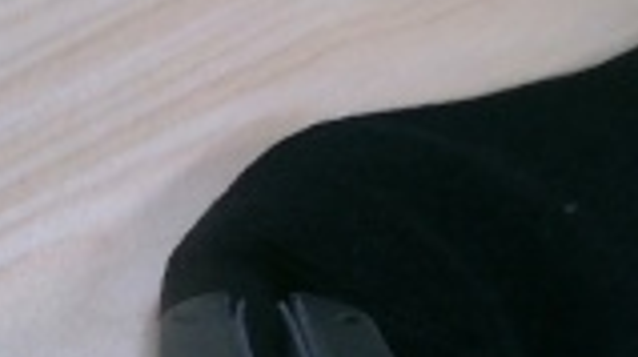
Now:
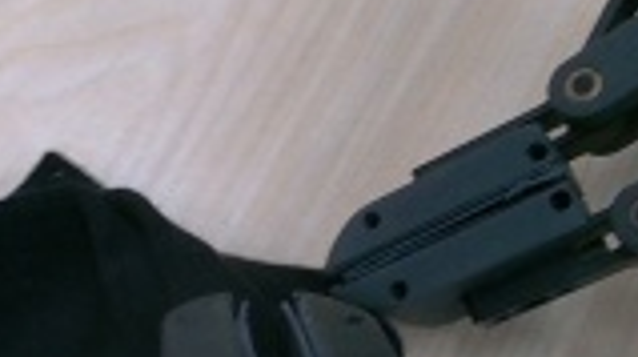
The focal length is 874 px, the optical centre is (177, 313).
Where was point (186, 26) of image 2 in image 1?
out of view
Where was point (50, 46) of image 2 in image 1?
out of view
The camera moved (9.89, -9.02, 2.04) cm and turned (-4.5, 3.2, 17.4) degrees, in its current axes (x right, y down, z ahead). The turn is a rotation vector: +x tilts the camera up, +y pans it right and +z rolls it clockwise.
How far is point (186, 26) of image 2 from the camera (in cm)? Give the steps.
In image 1: out of view, so can't triangulate
Depth ≈ 18.2 cm
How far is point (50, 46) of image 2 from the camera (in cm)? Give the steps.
In image 1: out of view, so can't triangulate
Depth ≈ 17.5 cm
